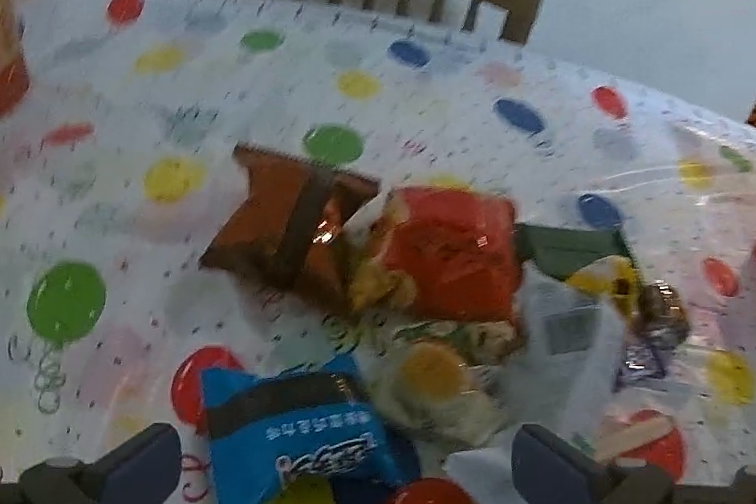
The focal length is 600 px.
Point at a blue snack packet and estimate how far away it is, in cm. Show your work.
Position in the image: (299, 441)
Edges: (207, 451), (375, 411)
Apparent size = √((375 - 207)² + (451 - 411)²) = 173 px
Actual size ≈ 7.0 cm
Distance = focal length × actual size / apparent size = 600 × 7.0 / 173 = 24.3 cm
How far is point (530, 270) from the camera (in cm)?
27.4
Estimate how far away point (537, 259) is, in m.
0.347
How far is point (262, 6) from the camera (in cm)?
55.4
